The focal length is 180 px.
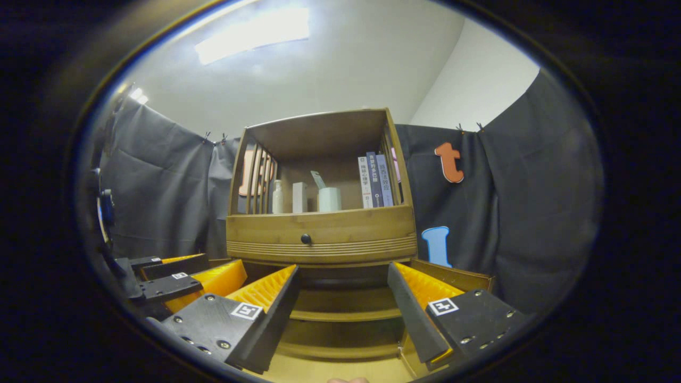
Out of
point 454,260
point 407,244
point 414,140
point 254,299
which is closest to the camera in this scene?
point 254,299

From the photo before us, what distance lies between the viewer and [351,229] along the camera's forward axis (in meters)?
0.431

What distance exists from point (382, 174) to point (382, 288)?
22.76 inches

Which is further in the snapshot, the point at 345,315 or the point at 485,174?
the point at 485,174

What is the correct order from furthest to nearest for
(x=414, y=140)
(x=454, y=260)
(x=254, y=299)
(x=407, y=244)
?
(x=414, y=140) → (x=454, y=260) → (x=407, y=244) → (x=254, y=299)

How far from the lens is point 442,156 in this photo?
931 mm

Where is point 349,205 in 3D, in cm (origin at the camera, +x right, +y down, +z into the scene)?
(3.9, 5.3, 83.6)

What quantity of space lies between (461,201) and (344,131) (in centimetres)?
78.1

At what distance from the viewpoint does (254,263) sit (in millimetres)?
438

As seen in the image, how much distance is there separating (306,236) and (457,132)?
1338mm

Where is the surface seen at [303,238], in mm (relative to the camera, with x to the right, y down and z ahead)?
(-97, 123, 418)

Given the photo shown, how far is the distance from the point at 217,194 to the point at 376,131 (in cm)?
99.5

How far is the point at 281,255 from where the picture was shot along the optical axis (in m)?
0.419

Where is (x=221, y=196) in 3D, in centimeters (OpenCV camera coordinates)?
(-73.8, 0.3, 86.5)

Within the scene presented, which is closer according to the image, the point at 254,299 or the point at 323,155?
the point at 254,299

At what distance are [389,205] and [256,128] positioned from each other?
0.701m

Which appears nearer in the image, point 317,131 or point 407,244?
point 407,244

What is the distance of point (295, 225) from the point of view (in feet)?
1.461

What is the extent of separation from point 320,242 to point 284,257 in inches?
4.38

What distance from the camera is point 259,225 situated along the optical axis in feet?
1.474

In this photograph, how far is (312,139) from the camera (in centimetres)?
80.2

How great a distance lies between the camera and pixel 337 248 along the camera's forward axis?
1.369 feet

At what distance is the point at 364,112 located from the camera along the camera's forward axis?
2.029 feet
